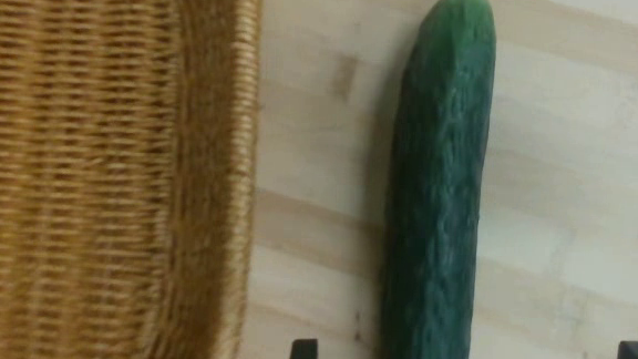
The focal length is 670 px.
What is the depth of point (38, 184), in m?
0.29
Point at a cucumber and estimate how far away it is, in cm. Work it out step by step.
Pixel: (441, 126)
Endpoints: (386, 218), (477, 226)
Size in the image = sqrt((477 - 386)**2 + (226 - 218)**2) = 91 px
Real size ~ 3.7 cm
Depth = focal length * real size / size in the image = 670 * 3.7 / 91 = 27.2 cm
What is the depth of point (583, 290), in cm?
28.5
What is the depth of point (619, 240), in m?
0.29
